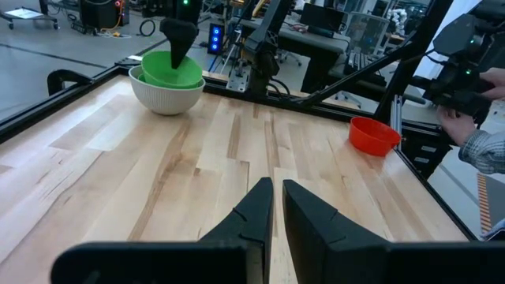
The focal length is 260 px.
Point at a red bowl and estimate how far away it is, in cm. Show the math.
Pixel: (383, 141)
Edges: (350, 128), (395, 146)
Size in the image = √((395 - 350)² + (146 - 128)²) = 48 px
Actual size ≈ 10.5 cm
Depth = focal length · actual size / size in the image = 260 · 10.5 / 48 = 56.9 cm
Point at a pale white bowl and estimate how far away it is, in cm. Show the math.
Pixel: (169, 102)
Edges: (132, 86), (197, 99)
Size in the image = √((197 - 132)² + (99 - 86)²) = 66 px
Actual size ≈ 12.3 cm
Depth = focal length · actual size / size in the image = 260 · 12.3 / 66 = 48.5 cm
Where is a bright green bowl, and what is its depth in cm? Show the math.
Pixel: (181, 78)
Edges: (142, 66), (201, 74)
Size in the image = √((201 - 142)² + (74 - 66)²) = 60 px
Actual size ≈ 12.0 cm
Depth = focal length · actual size / size in the image = 260 · 12.0 / 60 = 52.0 cm
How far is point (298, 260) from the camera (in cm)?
8.2
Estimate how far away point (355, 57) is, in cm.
109.2
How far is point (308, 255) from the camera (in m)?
0.072
